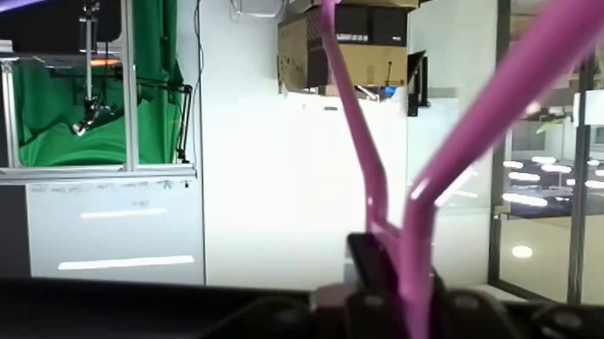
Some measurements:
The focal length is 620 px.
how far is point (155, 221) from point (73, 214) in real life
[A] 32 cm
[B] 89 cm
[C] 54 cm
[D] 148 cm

C

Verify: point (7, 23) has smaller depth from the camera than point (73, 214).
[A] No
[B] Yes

B

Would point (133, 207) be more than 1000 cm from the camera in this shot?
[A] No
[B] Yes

A

